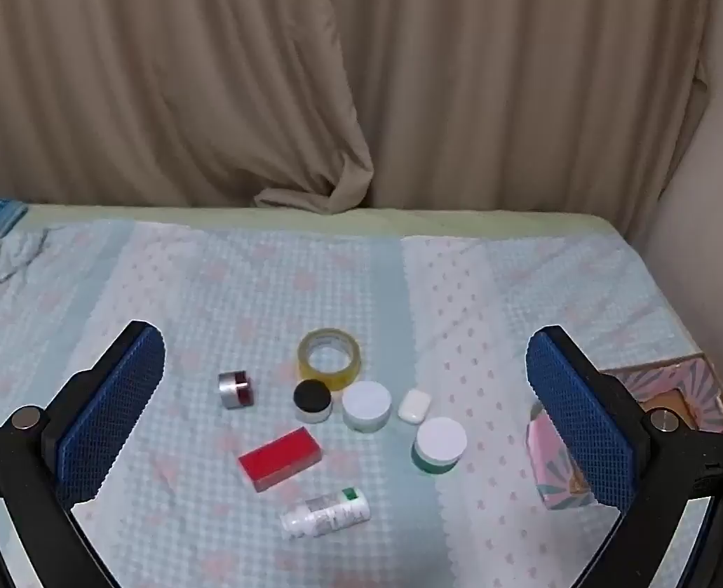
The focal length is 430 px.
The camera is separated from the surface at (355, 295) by 77.9 centimeters.
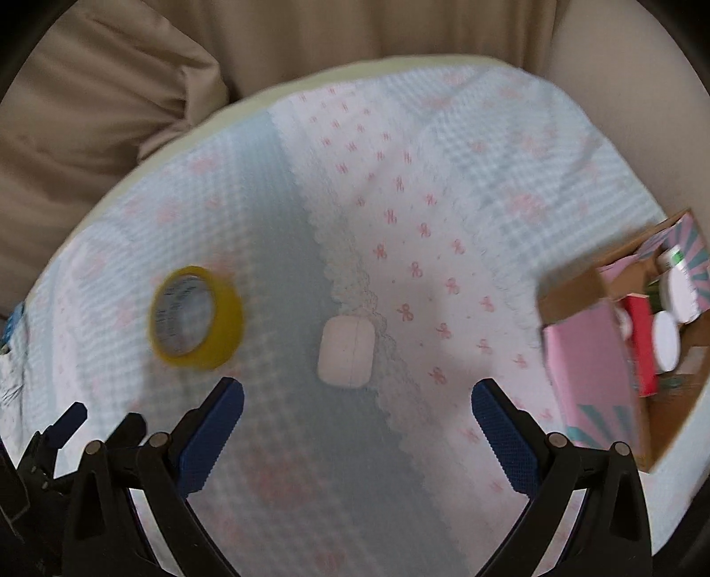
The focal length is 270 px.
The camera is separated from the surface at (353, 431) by 20.7 centimeters.
